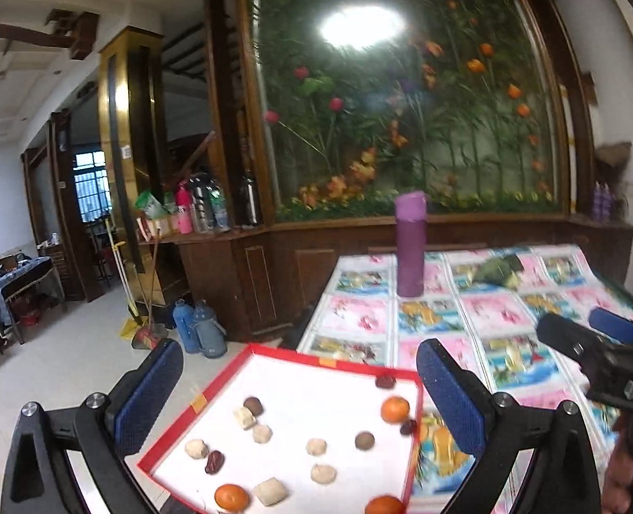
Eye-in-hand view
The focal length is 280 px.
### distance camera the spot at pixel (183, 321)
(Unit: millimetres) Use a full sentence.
Measured from the camera, the spot at pixel (183, 321) is 1562 mm away.

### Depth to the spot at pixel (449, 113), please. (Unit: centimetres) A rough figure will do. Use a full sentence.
The distance between the lens and the spot at pixel (449, 113) is 120 cm.

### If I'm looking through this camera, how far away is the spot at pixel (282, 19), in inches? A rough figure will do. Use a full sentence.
The spot at pixel (282, 19) lies at roughly 47 in from the camera.

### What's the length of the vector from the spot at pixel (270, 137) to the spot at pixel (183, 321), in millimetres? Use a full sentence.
The actual distance between the spot at pixel (270, 137) and the spot at pixel (183, 321) is close to 1233 mm.

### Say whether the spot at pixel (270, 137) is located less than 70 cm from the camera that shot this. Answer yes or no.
no

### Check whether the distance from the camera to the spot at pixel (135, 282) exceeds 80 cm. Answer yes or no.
yes

